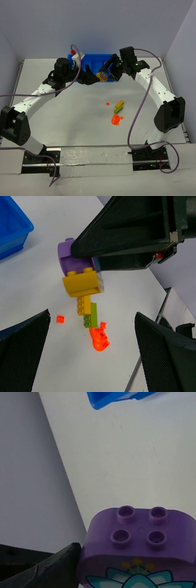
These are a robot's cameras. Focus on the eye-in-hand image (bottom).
Query: Find the depth of the purple brick located at (142, 540).
Result: roughly 12.4cm
Query: At what distance from the camera does point (47, 436) appear?
Result: roughly 81.4cm
Query: I'm wondering how far the purple brick located at (142, 540) is from point (45, 416).
Result: roughly 74.1cm
Query: Please give distance of point (94, 495) from point (163, 397).
Result: roughly 34.1cm
